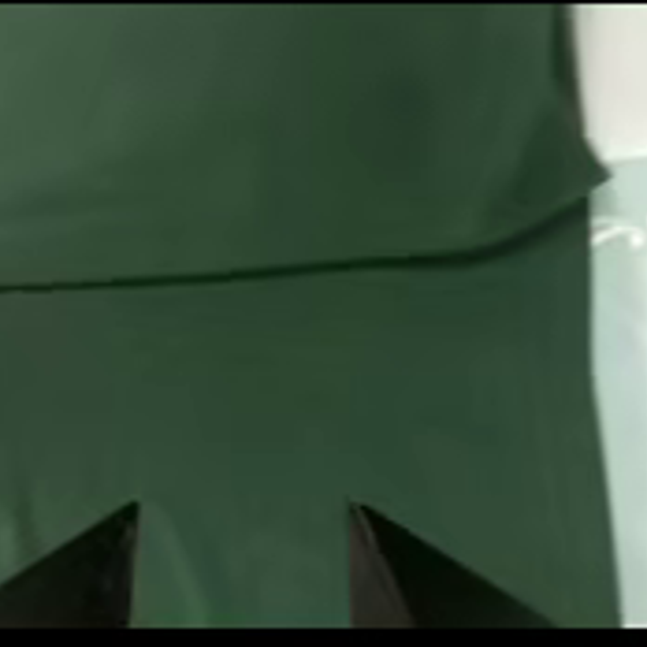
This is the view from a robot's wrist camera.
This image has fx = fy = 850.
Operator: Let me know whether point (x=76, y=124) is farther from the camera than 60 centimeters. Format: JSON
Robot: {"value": false}
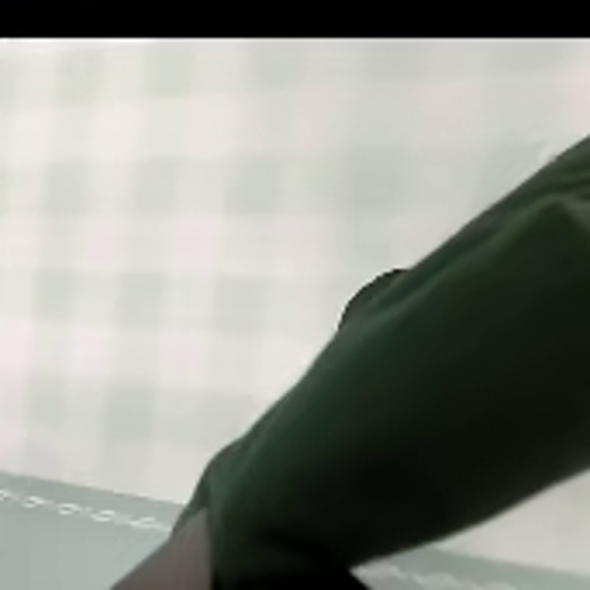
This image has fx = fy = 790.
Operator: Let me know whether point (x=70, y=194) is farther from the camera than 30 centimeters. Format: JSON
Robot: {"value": true}
